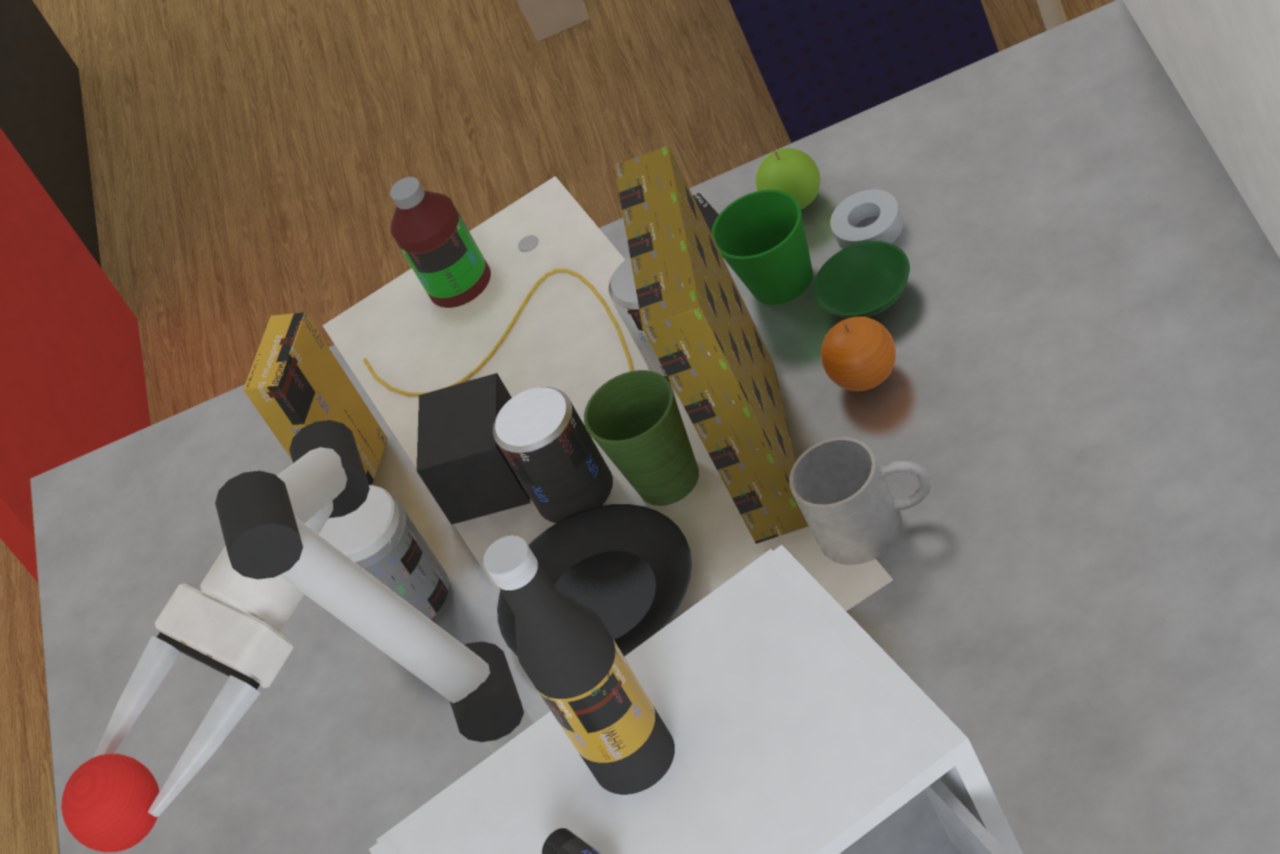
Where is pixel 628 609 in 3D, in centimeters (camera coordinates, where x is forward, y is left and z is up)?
(234.2, 1.0, -15.6)

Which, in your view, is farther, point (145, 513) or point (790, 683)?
point (145, 513)

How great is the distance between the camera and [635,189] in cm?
226.0

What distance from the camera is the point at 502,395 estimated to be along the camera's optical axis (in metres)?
2.48

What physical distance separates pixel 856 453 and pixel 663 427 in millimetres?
170

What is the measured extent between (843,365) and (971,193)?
0.26 m

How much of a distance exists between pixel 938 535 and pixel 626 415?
0.31 m

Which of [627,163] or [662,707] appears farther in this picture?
[627,163]

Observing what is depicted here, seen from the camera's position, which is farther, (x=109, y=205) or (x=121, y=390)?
(x=109, y=205)

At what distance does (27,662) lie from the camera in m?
3.81

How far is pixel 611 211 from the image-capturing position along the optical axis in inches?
156.93

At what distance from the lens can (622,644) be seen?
7.578ft

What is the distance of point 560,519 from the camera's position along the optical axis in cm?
243.0

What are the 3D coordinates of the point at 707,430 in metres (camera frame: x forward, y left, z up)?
(2.239, -0.055, -0.003)

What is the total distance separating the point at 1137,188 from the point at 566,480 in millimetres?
576

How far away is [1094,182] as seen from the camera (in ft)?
8.14

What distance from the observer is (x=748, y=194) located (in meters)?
2.52
